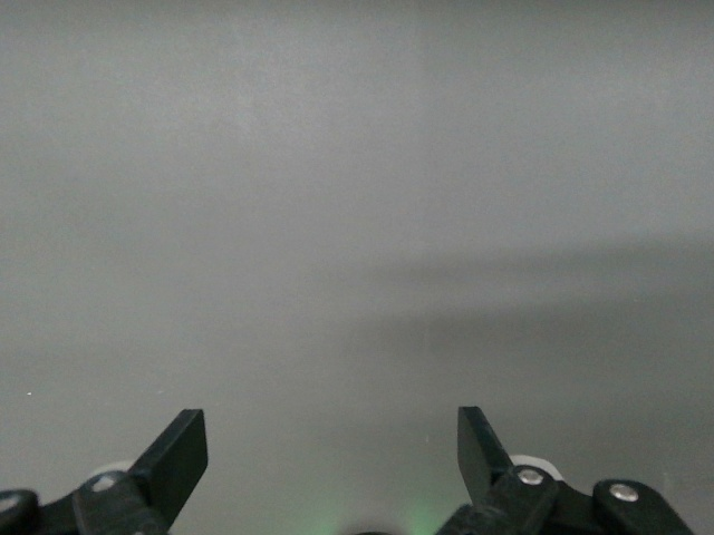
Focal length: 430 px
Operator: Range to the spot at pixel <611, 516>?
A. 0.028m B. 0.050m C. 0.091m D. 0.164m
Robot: C
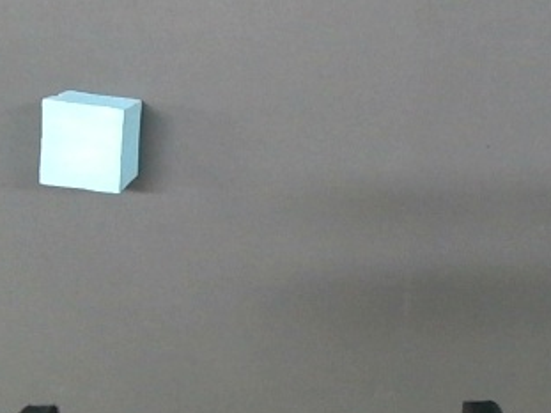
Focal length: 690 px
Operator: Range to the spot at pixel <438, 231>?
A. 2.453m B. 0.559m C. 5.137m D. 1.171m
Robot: B
